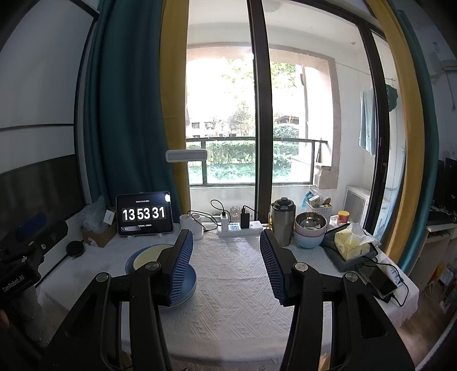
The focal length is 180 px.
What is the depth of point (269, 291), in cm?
39.4
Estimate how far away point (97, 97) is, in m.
0.547
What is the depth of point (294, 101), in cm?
199.6
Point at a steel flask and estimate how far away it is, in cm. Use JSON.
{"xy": [282, 221], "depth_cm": 56.7}
